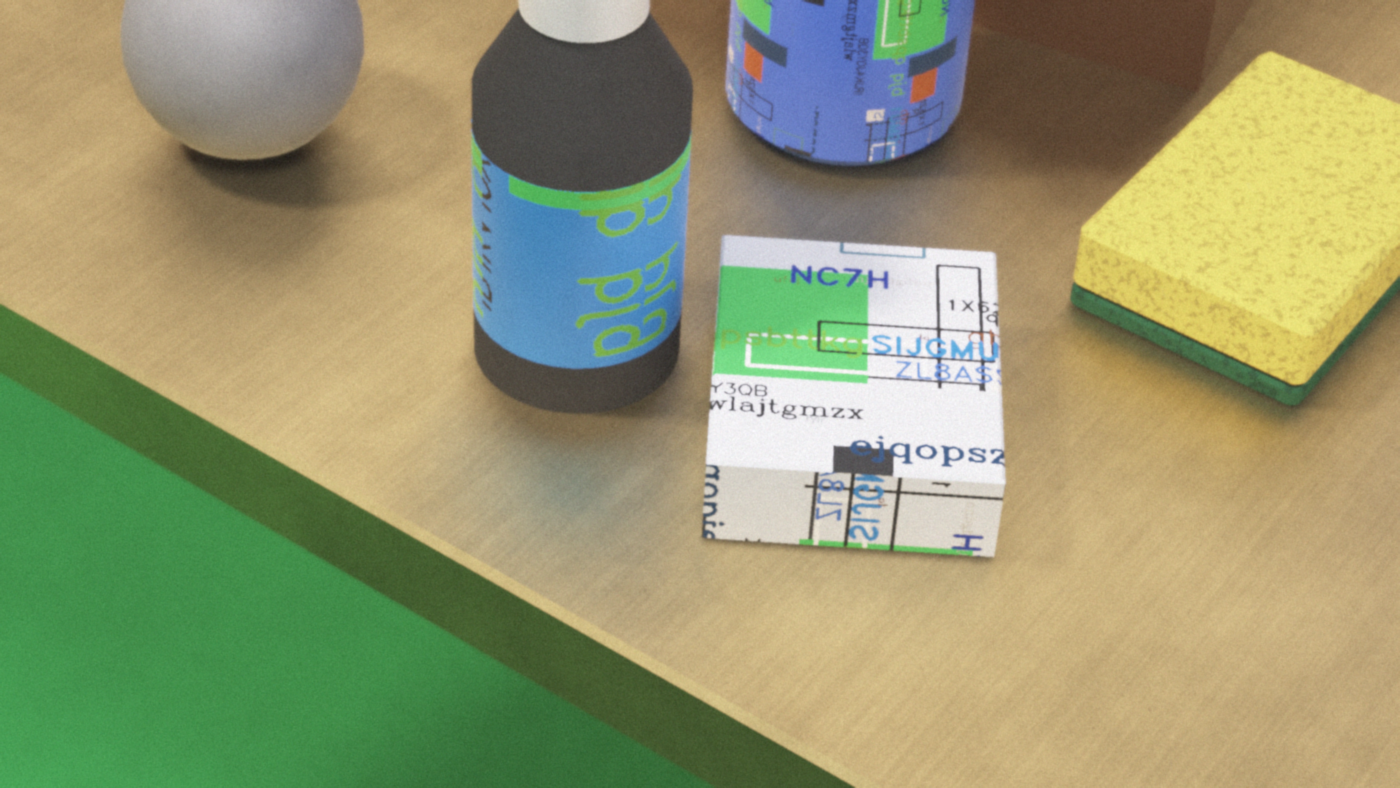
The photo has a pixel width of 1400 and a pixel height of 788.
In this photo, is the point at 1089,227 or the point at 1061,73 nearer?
the point at 1089,227

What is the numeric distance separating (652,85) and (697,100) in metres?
0.150

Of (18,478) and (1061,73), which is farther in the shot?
(18,478)

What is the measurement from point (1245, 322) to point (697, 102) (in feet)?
0.579

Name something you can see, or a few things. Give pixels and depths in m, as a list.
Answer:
- box (855, 397): 0.688 m

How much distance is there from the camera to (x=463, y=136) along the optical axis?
799 mm

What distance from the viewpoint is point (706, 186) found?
78.8cm

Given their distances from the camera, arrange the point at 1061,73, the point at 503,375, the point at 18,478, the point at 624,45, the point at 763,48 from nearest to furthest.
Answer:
the point at 624,45, the point at 503,375, the point at 763,48, the point at 1061,73, the point at 18,478

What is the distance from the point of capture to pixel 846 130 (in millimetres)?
782

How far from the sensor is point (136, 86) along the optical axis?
0.762m

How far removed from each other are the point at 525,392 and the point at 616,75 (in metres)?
0.094

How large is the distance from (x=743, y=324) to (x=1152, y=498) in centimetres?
10.7

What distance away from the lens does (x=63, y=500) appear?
1.637 meters

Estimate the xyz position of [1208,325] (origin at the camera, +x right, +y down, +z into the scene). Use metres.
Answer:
(0.128, -0.017, 0.732)

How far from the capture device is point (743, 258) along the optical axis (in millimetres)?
725

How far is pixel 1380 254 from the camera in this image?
2.423ft

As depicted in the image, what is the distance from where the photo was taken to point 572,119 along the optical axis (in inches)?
26.06

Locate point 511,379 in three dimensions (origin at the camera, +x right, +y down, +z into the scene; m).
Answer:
(-0.046, -0.004, 0.717)
